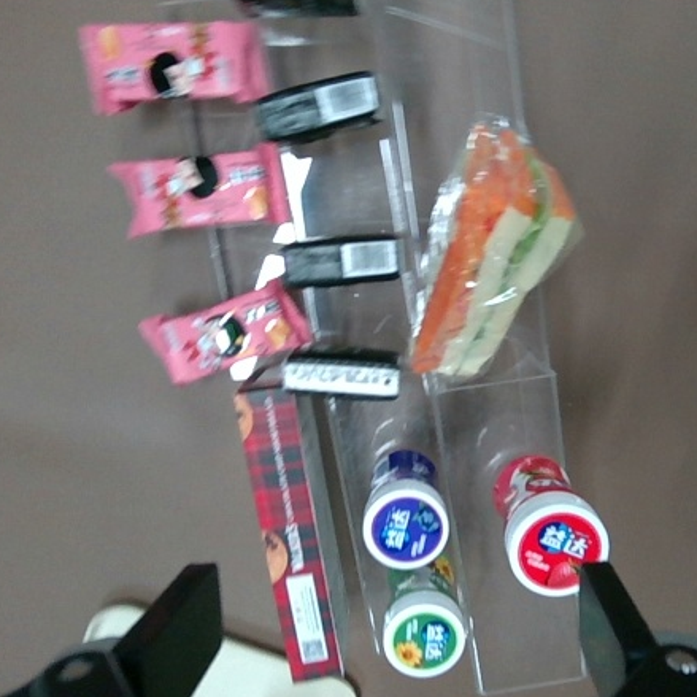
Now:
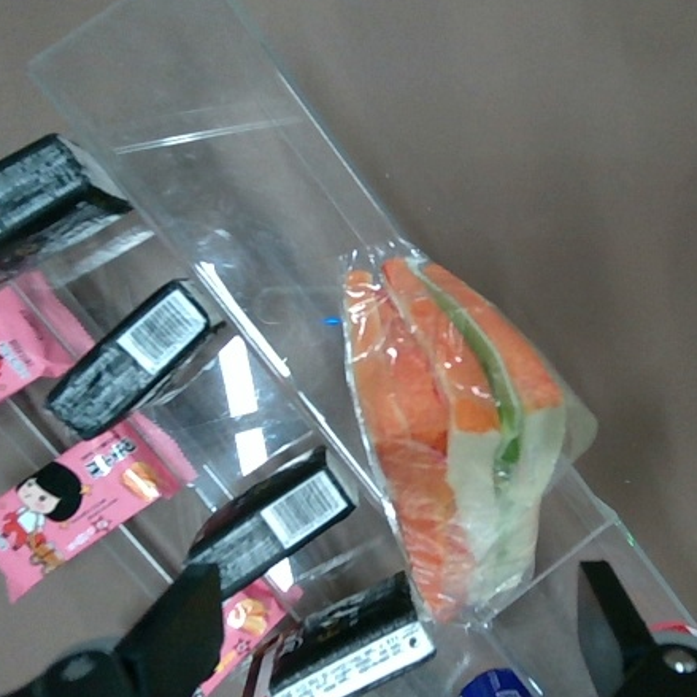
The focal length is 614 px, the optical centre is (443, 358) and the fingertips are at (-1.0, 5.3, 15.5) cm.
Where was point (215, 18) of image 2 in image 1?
out of view
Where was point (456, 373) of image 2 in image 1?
[523, 183]
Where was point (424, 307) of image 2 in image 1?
[518, 157]
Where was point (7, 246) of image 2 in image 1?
out of view
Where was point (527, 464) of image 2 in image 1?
[533, 258]
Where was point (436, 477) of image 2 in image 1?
[481, 238]
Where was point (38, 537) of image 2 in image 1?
[174, 200]
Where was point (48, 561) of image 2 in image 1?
[170, 220]
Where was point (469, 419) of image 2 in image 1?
[520, 203]
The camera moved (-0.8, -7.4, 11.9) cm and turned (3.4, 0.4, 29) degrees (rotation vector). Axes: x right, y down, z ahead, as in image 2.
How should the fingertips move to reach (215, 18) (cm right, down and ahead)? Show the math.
Match in image 1: out of view, so can't triangulate
Depth ≈ 23.5 cm
Right of the camera ≈ -8.9 cm
Down from the camera ≈ -13.2 cm
Offset = (right, down, depth) − fingertips = (-8.9, -13.2, 23.5) − (-1.0, 5.3, 15.5) = (-7.9, -18.5, 8.0) cm
Between the fingers? no
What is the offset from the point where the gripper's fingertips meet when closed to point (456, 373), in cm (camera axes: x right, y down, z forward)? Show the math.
Match in image 1: (523, 183)
Lens distortion: small
Corrected for the turn = (523, 183) rotated by (-3.4, -0.4, -29) degrees = (433, 205)
Shift in y = 205 − 373 = -168 px
Pixels from centre = 205 − 358 = -153 px
Depth = (focal length × move down − pixels from centre × move ahead) ÷ shift = (614 × (-7.4) − (-153) × 11.9) ÷ (-168) = (-4543.6 − (-1820.7)) ÷ (-168) = -2722.9 ÷ (-168) = 16.2 cm
Right of the camera = (x − centre x) × depth ÷ focal length = (456 − 443) × 16.2 ÷ 614 = 0.3 cm
Down from the camera = (y − centre y) × depth ÷ focal length = (373 − 358) × 16.2 ÷ 614 = 0.4 cm
Offset = (right, down, depth) − fingertips = (0.3, 0.4, 16.2) − (-1.0, 5.3, 15.5) = (1.3, -4.9, 0.7) cm
Between the fingers? no
